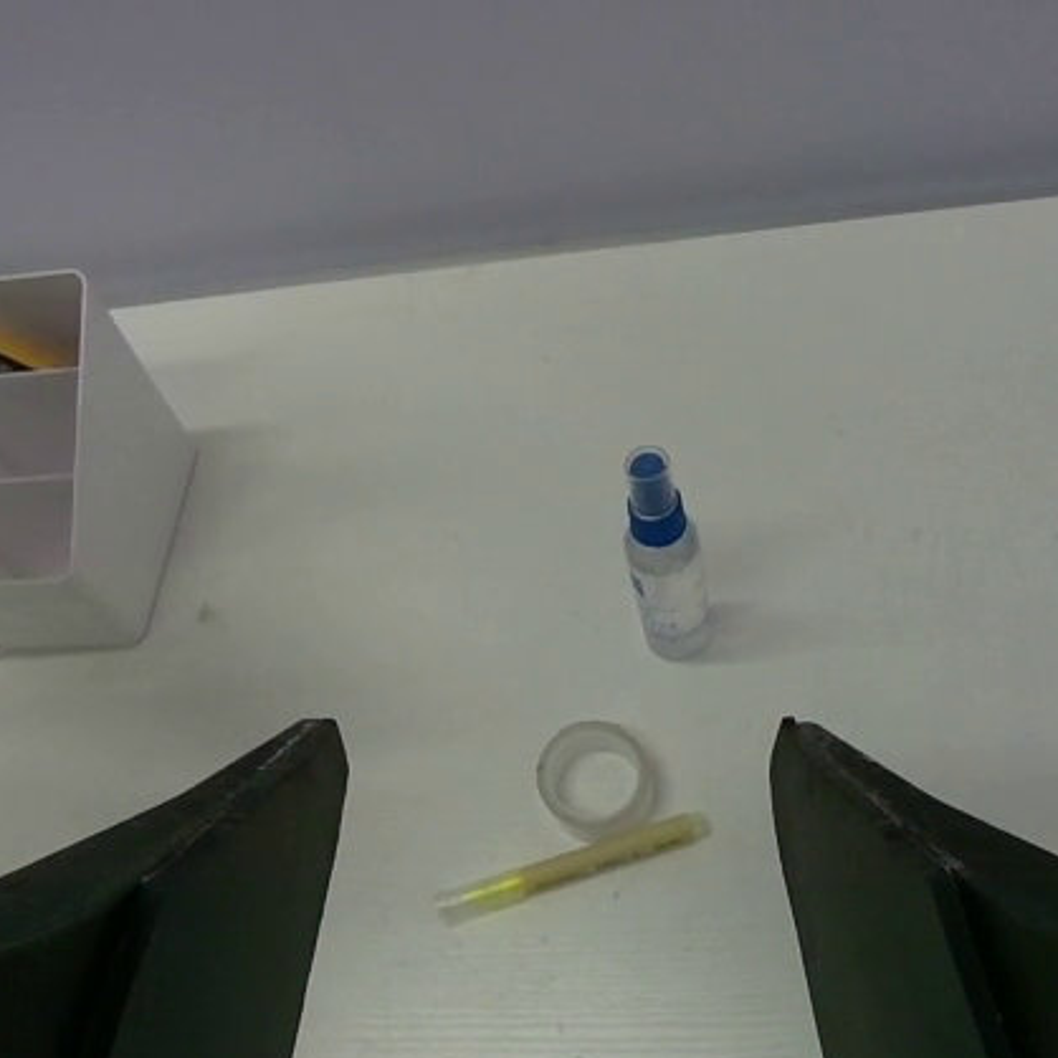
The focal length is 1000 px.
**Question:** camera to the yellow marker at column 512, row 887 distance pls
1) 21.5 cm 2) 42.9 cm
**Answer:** 2

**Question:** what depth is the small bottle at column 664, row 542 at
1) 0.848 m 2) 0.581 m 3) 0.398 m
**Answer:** 3

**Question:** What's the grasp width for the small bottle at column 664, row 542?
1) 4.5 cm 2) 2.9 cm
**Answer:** 2

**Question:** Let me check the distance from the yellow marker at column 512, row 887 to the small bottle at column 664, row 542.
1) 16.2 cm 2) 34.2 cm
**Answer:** 1

